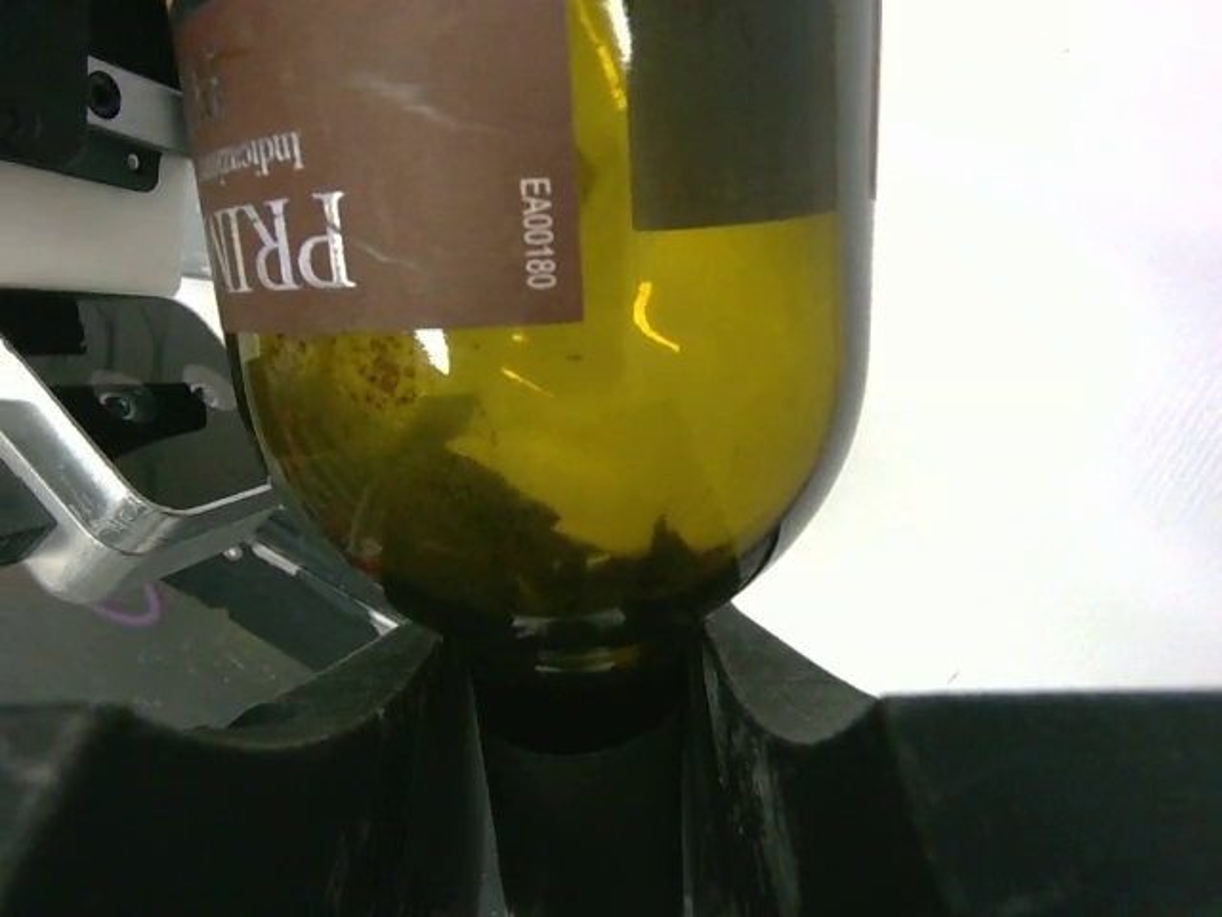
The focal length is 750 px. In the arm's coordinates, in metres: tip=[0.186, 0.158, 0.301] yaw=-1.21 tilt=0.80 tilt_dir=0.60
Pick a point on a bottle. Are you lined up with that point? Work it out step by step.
Bottle: at (537, 247)
Going straight down, the gripper lands at: (724, 445)
Gap right in the image ≈ 0.016 m (measured in the arm's xy plane; from this camera angle, the point appears left of the landing spot)
Gap up in the image ≈ 0.048 m
Image right, in the arm's axes = (cos(yaw), sin(yaw)) = (cos(-1.21), sin(-1.21)) = (0.353, -0.936)
Image up, in the arm's axes = (-sin(yaw), cos(yaw)) = (0.936, 0.353)
Move = gap right × image right + gap up × image up = 0.016 × (0.353, -0.936) + 0.048 × (0.936, 0.353) = (0.051, 0.002) m
Target = tip + move = (0.186, 0.158) + (0.051, 0.002) = (0.237, 0.160) m
Length of the move = √(0.051² + 0.002²) = 0.051 m
Lined up (within 0.02 m)? 0.051 ≥ 0.02, so no
